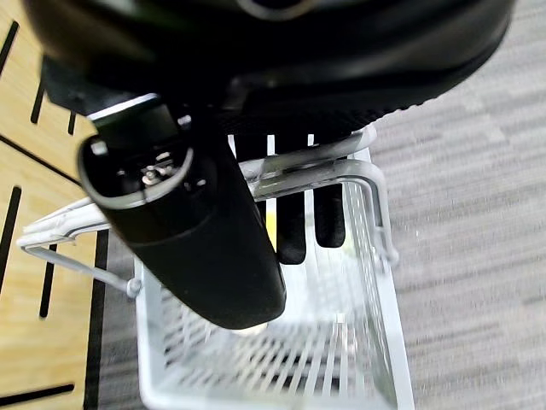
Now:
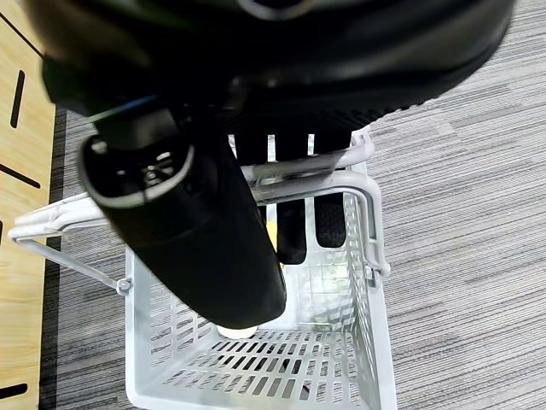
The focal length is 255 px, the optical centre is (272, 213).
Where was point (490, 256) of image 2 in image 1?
out of view
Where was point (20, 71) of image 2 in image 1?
hidden
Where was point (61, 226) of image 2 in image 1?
moved
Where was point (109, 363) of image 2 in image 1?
hidden
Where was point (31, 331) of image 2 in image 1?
[79, 332]
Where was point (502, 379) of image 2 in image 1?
out of view
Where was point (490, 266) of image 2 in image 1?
out of view
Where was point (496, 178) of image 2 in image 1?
out of view
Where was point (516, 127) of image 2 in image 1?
out of view
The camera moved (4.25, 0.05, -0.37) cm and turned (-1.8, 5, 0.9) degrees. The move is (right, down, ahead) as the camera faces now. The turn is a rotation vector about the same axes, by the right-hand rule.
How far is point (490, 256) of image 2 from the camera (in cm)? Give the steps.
Match in image 1: out of view, so can't triangulate
Depth by eye: about 58.1 cm
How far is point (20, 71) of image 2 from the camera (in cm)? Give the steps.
Match in image 1: hidden, so can't triangulate
Depth by eye: about 72.1 cm
